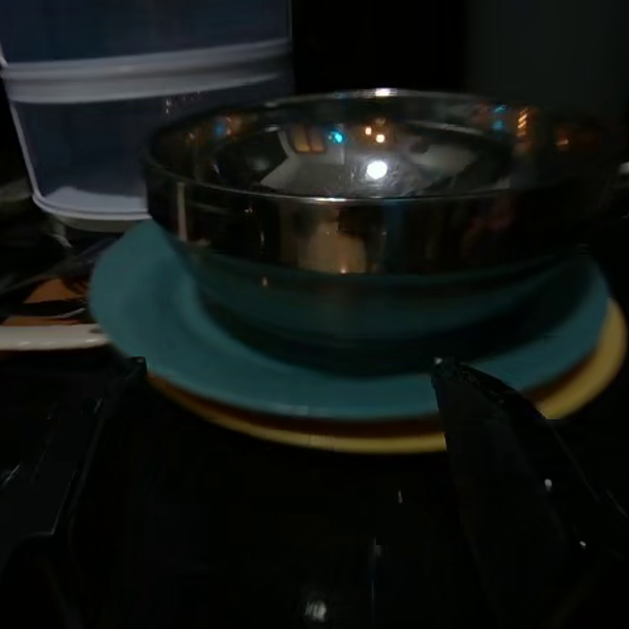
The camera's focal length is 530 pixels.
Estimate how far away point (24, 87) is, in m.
0.383
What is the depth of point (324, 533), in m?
0.150
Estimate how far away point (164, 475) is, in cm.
17.3
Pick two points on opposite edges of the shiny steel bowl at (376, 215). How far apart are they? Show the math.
Physical size ≈ 13.7 cm
Opposite edges: (175, 235), (608, 193)
Size in the image = sqrt((608 - 175)^2 + (235 - 193)^2) = 435 px
